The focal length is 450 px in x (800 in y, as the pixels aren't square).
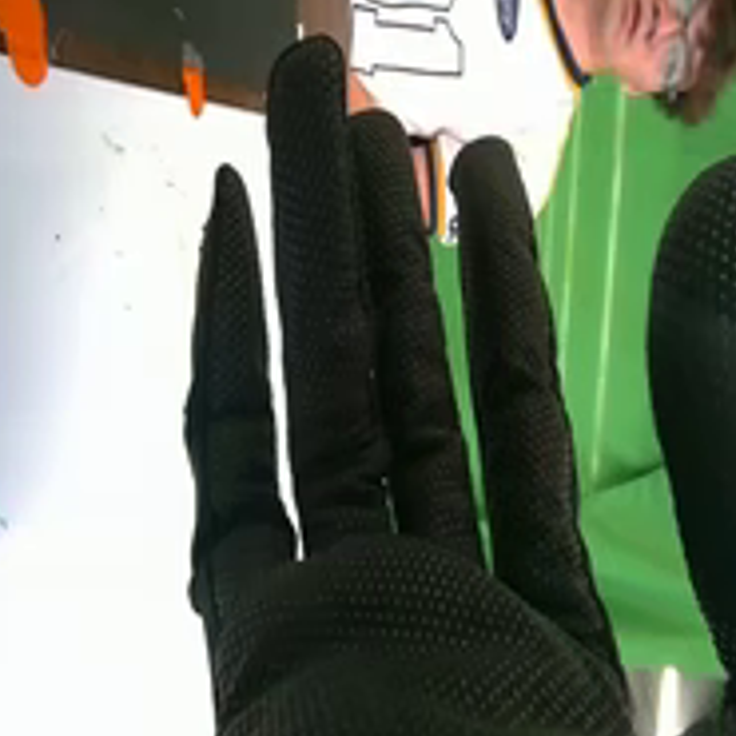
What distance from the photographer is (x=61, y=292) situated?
159 millimetres

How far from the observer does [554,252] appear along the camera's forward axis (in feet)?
3.623

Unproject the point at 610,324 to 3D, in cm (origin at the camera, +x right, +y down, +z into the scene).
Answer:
(62.0, -6.3, 109.8)

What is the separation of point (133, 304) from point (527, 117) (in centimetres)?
75.3

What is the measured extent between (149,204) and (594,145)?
1.115m

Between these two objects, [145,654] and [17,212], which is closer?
[17,212]

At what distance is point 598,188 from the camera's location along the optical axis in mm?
1067

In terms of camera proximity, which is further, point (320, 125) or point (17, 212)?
point (17, 212)

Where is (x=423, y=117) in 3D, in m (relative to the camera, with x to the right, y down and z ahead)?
(0.097, -0.244, 0.765)

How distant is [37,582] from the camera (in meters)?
0.160

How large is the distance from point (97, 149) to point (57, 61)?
0.068 feet

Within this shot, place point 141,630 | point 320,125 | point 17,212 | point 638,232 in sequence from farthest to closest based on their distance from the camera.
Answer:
1. point 638,232
2. point 141,630
3. point 17,212
4. point 320,125

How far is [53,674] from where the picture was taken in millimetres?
169

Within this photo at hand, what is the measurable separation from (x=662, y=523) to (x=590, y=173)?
560 mm

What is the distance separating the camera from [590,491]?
1162 millimetres

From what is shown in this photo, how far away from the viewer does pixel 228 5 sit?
0.233 meters

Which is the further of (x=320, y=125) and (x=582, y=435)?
(x=582, y=435)

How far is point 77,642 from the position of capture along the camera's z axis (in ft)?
0.582

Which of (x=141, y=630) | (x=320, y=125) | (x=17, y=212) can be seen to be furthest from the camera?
(x=141, y=630)

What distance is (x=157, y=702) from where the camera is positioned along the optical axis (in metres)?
0.222

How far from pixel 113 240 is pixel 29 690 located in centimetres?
9.1

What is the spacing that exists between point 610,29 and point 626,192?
410 mm

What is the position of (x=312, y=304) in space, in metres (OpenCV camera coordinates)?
(-0.011, -0.007, 0.090)
